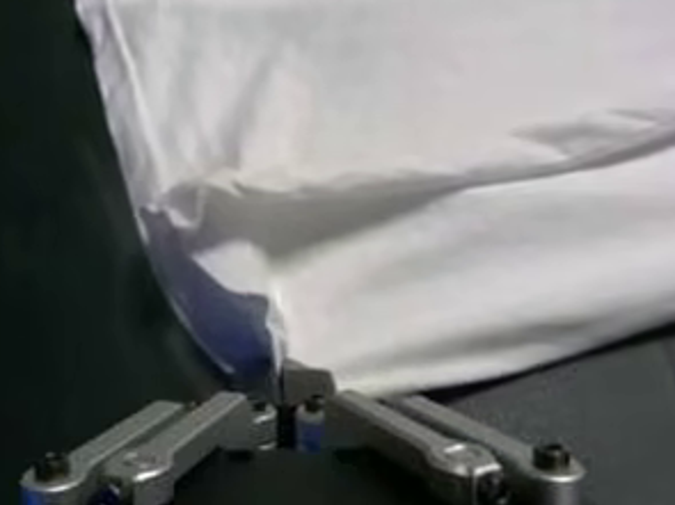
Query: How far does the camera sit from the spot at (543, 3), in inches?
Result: 13.7 inches
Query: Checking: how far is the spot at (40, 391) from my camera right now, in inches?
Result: 9.1 inches
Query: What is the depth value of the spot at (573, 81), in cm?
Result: 31.5 centimeters
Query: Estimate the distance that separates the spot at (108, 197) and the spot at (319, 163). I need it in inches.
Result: 3.2 inches
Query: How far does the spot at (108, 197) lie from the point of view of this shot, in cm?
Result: 27.6 centimeters
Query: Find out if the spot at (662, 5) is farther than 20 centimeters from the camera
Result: yep
